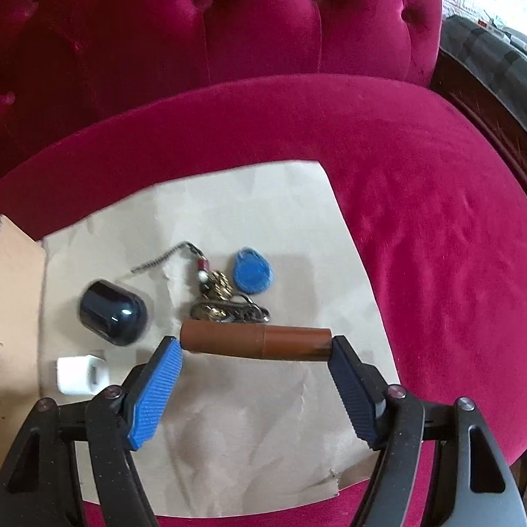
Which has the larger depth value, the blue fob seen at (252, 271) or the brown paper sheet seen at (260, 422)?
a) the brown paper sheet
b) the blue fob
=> b
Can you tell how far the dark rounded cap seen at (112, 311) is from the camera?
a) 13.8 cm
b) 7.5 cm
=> a
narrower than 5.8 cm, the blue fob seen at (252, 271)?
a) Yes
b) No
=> a
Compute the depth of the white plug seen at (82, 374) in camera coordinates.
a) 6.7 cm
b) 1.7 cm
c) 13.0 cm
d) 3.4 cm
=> c
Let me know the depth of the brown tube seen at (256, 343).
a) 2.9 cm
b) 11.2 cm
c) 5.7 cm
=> b
